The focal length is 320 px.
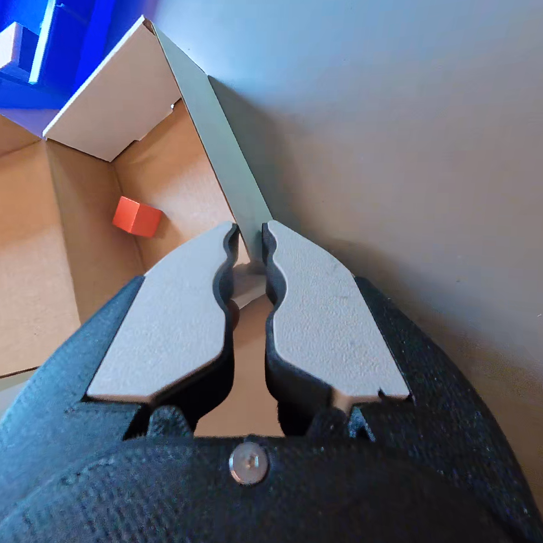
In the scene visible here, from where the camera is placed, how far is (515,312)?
12.8 cm

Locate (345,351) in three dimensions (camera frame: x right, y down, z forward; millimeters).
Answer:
(17, 18, 76)

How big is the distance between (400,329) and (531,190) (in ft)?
0.302

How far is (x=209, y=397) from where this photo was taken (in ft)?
0.245

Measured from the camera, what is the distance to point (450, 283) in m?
0.137

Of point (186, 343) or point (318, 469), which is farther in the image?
point (186, 343)

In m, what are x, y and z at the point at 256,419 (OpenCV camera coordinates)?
(-0.009, 0.078, 0.176)

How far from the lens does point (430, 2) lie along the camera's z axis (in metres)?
0.143

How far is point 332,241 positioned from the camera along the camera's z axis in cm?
16.0

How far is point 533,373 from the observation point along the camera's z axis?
0.411 ft

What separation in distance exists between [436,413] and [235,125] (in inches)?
7.10

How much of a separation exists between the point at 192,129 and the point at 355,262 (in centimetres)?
14.0

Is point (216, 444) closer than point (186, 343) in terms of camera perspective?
Yes

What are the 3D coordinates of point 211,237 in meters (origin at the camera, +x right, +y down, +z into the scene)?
(-0.022, -0.013, 0.112)

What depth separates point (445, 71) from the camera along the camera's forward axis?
140 mm

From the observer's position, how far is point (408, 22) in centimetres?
14.7

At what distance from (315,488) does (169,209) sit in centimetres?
19.2

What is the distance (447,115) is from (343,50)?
0.065 m

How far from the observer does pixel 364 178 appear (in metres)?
0.154

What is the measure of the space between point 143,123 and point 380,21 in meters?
0.159
